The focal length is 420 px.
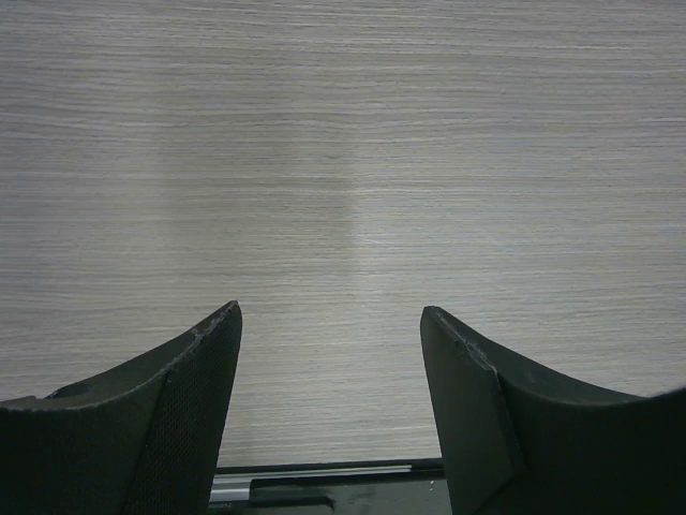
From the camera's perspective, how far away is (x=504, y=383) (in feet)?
0.262

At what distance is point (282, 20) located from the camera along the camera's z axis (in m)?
0.289

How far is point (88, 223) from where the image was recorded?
300mm

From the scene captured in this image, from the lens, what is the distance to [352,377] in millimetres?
337

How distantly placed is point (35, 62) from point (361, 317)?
28.7 centimetres

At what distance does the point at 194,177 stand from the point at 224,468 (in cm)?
23.3

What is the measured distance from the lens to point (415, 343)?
33.7 cm

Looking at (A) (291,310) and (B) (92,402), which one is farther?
(A) (291,310)

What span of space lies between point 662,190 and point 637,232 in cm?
3.8

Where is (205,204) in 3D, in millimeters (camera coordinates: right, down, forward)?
(-101, -40, 305)

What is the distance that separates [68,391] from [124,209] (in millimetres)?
257

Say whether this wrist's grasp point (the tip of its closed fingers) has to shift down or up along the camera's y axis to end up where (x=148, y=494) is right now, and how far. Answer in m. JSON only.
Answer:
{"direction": "down", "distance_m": 0.024}

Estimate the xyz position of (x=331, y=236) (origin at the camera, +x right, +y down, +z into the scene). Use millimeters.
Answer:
(-9, -17, 317)

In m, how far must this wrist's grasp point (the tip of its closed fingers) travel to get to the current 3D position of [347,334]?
0.186

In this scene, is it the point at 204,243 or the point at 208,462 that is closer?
the point at 208,462

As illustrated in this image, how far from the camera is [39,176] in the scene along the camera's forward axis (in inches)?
11.48

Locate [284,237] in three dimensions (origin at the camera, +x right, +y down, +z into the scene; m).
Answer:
(-0.044, -0.016, 0.314)

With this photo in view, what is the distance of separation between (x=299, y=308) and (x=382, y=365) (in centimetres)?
8.1

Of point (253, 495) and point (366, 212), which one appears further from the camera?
point (253, 495)

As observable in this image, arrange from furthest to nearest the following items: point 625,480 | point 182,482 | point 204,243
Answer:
point 204,243
point 182,482
point 625,480

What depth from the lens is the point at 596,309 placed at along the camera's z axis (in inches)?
13.61

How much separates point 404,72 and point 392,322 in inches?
7.35

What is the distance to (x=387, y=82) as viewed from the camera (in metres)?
0.301

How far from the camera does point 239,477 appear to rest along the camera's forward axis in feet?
1.129

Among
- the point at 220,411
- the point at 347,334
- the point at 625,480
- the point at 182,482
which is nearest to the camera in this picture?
the point at 625,480

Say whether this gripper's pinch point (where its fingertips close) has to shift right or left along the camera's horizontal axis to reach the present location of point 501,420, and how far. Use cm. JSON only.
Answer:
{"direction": "right", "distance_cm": 3.3}

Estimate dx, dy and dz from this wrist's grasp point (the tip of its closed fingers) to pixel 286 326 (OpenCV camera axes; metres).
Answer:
(-0.041, 0.033, 0.176)
